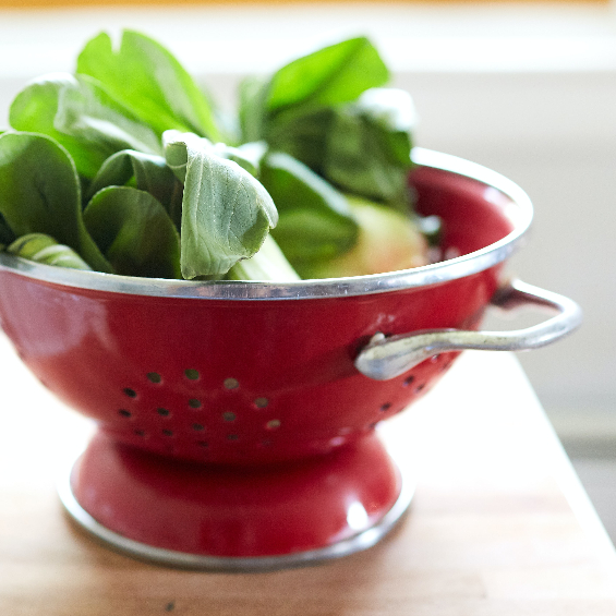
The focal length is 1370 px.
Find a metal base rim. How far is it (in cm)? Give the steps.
Location: (238, 562)
Opposite edges: (84, 529), (395, 526)
Apparent span = √((395 − 84)² + (529 − 526)²) = 311 px
Real span ≈ 13.8 cm
Distance = focal length × real span ÷ apparent span = 1370 × 13.8 ÷ 311 = 60.8 cm
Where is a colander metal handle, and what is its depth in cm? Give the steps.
Location: (459, 339)
Opposite edges: (354, 363), (577, 306)
Apparent span = √((577 − 354)² + (363 − 306)²) = 230 px
Real span ≈ 9.2 cm
Distance = focal length × real span ÷ apparent span = 1370 × 9.2 ÷ 230 = 54.8 cm
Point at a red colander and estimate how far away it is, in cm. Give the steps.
Location: (265, 385)
Opposite edges: (60, 490), (562, 298)
Apparent span = √((562 − 60)² + (490 − 298)²) = 537 px
Real span ≈ 22.4 cm
Distance = focal length × real span ÷ apparent span = 1370 × 22.4 ÷ 537 = 57.1 cm
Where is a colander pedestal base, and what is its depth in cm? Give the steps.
Location: (237, 505)
Opposite edges: (63, 502), (407, 505)
Apparent span = √((407 − 63)² + (505 − 502)²) = 344 px
Real span ≈ 15.4 cm
Distance = focal length × real span ÷ apparent span = 1370 × 15.4 ÷ 344 = 61.3 cm
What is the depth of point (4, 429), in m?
0.733
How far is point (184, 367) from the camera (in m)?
0.540
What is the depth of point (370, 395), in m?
0.569
